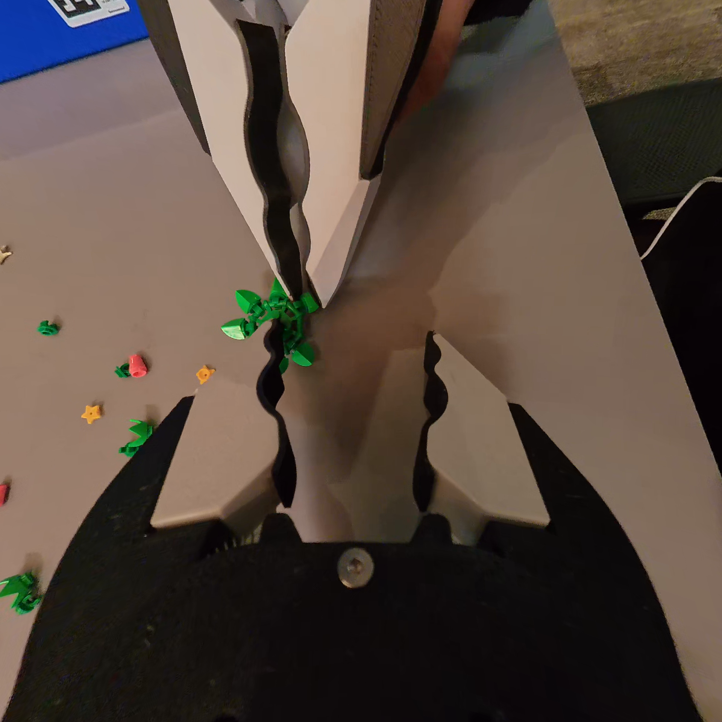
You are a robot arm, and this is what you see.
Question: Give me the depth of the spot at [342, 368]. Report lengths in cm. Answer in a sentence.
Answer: That's 16.2 centimeters.

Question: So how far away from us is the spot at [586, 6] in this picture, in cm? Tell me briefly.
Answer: Around 103.1 centimeters.

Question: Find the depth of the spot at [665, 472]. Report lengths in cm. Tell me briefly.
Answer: 14.2 centimeters from the camera.

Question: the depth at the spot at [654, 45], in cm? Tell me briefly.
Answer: Looks like 98.3 centimeters.

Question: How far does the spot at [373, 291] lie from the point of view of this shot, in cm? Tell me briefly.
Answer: Depth: 16.8 centimeters.

